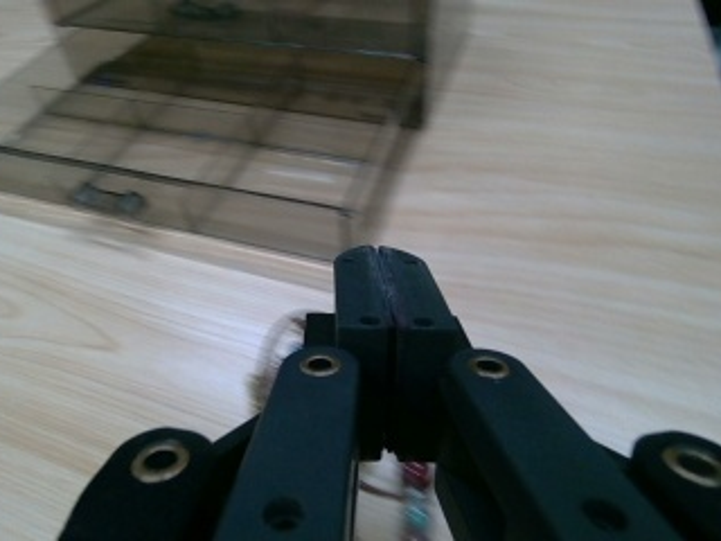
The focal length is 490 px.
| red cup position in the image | Not in the image. |
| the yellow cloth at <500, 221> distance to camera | Yellow cloth not visible. |
| the box at <230, 125> distance from the spot at pixel <704, 57> | 11 inches. |
